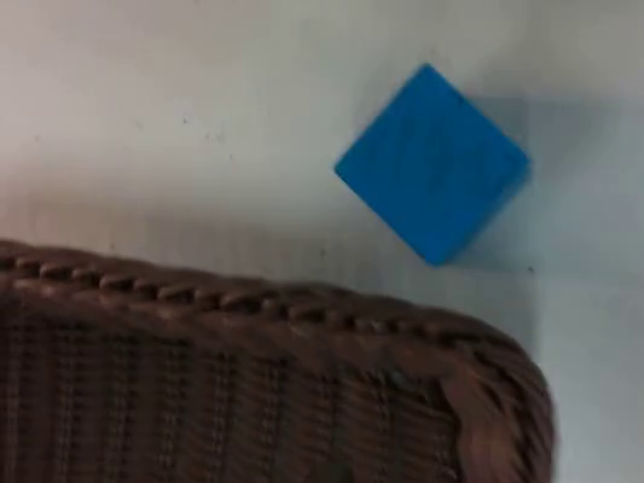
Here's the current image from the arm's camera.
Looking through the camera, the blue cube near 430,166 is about 9.8 inches away.
